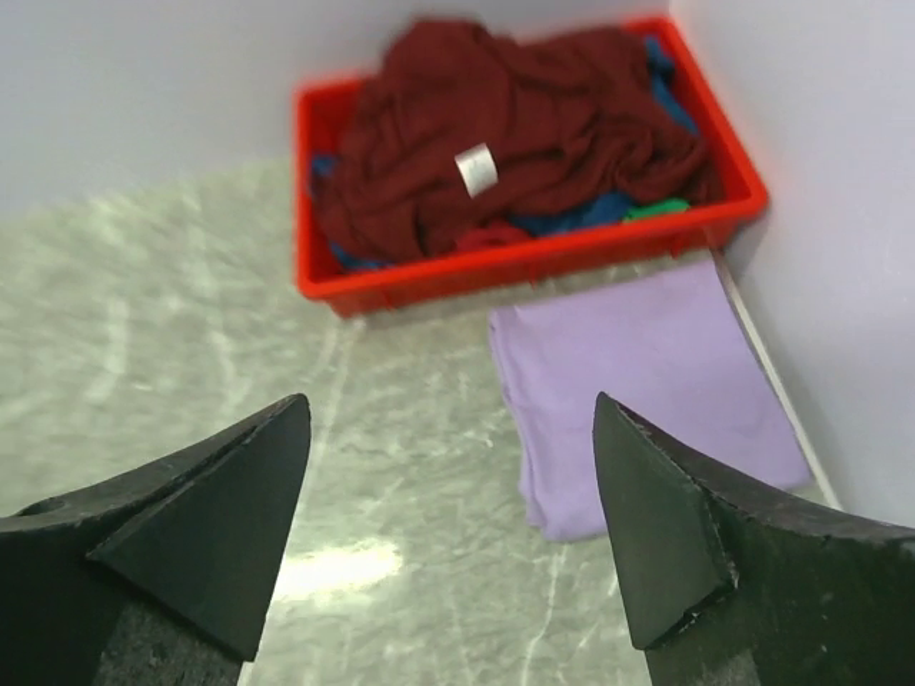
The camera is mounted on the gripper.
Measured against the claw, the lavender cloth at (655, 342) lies right.
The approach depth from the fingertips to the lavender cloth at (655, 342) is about 0.244 metres.
